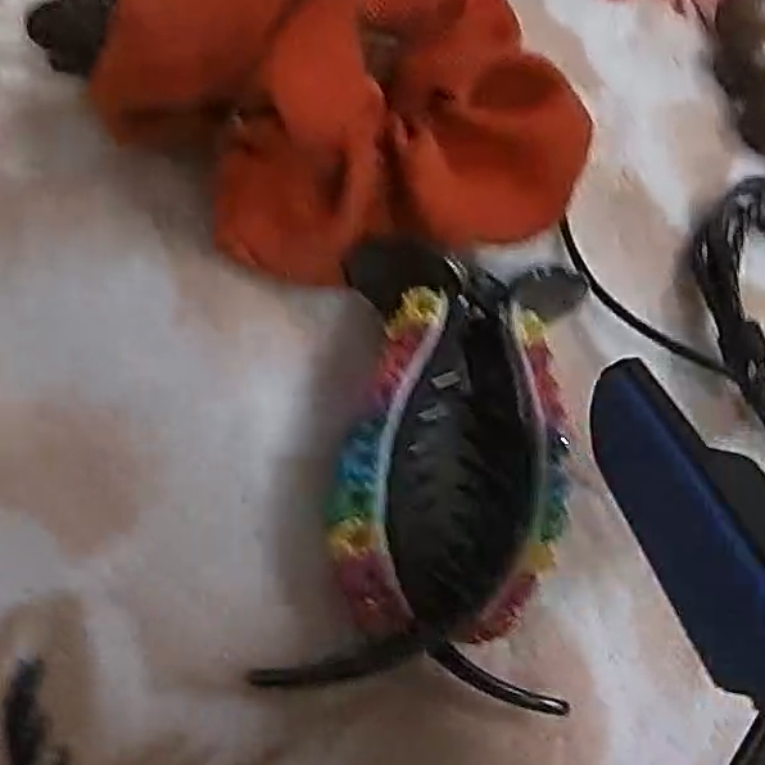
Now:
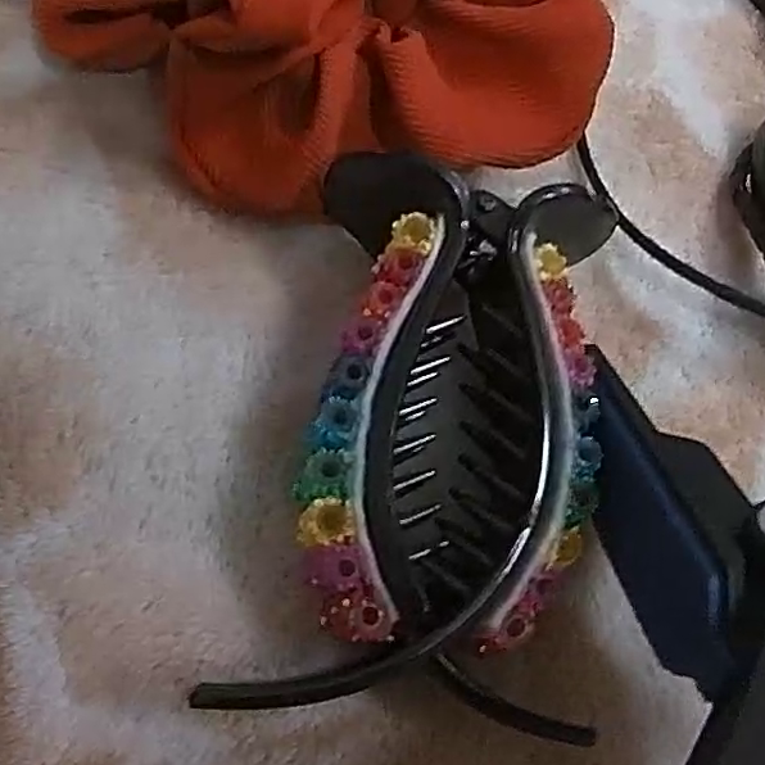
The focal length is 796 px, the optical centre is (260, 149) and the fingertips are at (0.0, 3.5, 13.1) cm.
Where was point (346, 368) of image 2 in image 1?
[368, 418]
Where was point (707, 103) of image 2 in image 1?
[673, 180]
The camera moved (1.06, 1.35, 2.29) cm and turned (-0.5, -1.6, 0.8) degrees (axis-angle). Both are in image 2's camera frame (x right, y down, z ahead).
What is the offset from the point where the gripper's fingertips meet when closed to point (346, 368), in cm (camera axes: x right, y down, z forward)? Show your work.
In image 1: (368, 418)
Lens distortion: too large to triangulate
Estimated depth ~ 9.9 cm
Right of the camera = (x - centre x) * depth / focal length = (346 - 260) * 9.9 / 796 = 1.1 cm
Down from the camera = (y - centre y) * depth / focal length = (368 - 149) * 9.9 / 796 = 2.7 cm
Offset = (right, down, depth) - fingertips = (1.1, 2.7, 9.9) - (0.0, 3.5, 13.1) = (1.1, -0.8, -3.2) cm
Would closing now pinch that exact spot? maybe
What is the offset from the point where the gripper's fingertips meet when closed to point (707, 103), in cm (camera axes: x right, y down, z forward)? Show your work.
In image 1: (673, 180)
Lens distortion: too large to triangulate
Estimated depth ~ 14.6 cm
Right of the camera ~ 9.3 cm
Down from the camera ~ -1.0 cm
Offset = (right, down, depth) - fingertips = (9.3, -1.0, 14.6) - (0.0, 3.5, 13.1) = (9.3, -4.5, 1.5) cm
Would closing now pinch that exact spot? no
